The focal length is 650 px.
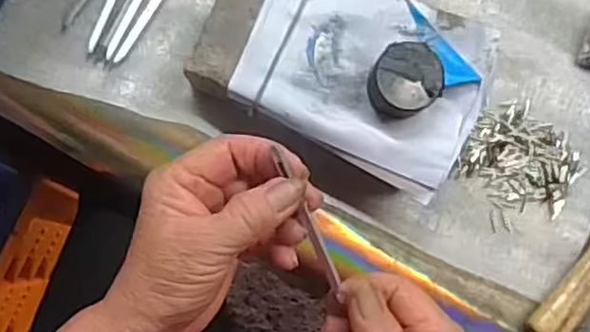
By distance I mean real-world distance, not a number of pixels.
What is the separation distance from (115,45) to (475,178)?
244 mm

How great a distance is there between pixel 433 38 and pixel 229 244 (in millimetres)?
184

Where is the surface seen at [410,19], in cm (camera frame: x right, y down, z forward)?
(6.4, -8.1, 39.5)

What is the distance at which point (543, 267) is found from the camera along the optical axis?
42.5cm

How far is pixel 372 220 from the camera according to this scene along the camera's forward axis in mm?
414

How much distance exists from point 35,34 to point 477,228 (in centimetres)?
30.4

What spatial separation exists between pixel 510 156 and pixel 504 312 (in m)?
0.10

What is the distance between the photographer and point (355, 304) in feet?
1.05

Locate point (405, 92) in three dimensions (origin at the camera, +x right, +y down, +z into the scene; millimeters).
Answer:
(59, -38, 370)

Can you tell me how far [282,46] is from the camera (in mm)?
384

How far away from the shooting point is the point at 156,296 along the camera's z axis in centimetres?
28.9

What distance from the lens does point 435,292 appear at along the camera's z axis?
1.383ft

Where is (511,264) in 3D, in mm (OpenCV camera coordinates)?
(137, 65, 423)

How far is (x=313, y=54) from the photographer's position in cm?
38.6

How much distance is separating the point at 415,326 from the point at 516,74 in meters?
0.20

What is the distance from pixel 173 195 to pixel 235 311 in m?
0.64

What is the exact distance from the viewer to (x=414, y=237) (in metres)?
0.42

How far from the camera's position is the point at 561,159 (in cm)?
43.8
